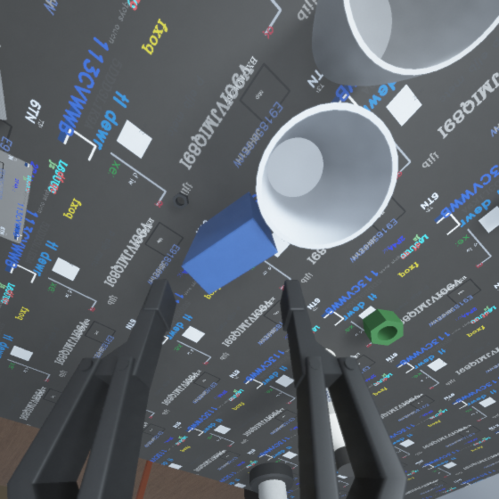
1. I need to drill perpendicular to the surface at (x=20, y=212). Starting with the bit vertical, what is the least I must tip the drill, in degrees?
0 deg.
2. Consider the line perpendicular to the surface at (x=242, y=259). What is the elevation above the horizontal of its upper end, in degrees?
90 deg.
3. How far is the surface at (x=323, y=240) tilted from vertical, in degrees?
10 deg.
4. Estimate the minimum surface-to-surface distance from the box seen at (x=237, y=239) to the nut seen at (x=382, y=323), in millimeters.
189 mm.
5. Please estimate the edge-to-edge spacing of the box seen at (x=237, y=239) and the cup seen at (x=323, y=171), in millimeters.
6 mm.
